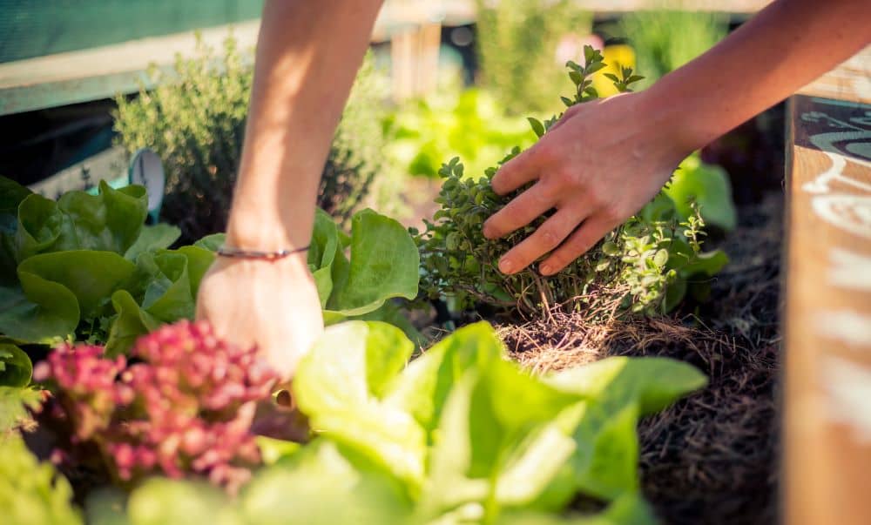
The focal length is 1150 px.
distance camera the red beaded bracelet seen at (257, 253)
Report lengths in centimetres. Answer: Estimated at 76.8 cm.
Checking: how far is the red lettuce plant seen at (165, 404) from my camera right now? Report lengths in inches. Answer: Maybe 26.7 in.
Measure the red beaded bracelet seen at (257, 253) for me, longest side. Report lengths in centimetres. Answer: It comes to about 6.2 cm.
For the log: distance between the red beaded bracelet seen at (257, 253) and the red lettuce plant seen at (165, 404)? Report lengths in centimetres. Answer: Around 13.3 cm, point to point.
